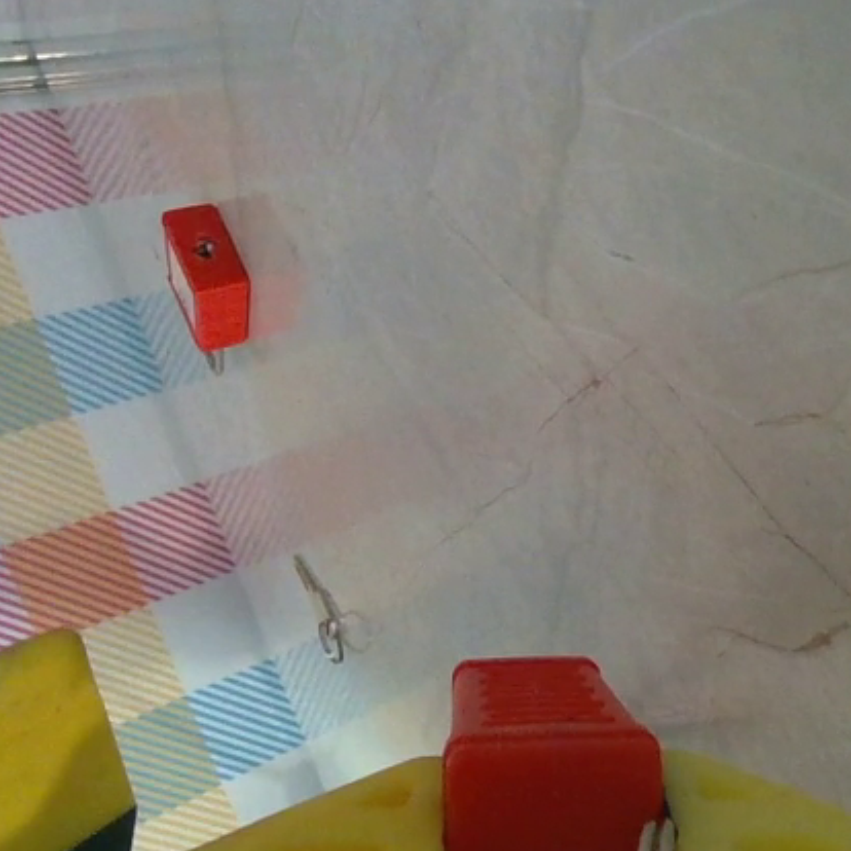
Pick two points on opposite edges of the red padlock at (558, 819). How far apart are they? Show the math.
Real size ≈ 2.1 cm
Opposite edges: (442, 819), (667, 819)
Size in the image = 667 − 442 = 225 px
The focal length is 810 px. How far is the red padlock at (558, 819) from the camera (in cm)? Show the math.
Distance = focal length × real size ÷ size in the image = 810 × 2.1 ÷ 225 = 7.6 cm
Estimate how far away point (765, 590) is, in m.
0.116
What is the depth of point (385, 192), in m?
0.178
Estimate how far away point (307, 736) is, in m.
0.673
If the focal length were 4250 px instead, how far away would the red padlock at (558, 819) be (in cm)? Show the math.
Distance = focal length × real size ÷ size in the image = 4250 × 2.1 ÷ 225 = 39.7 cm
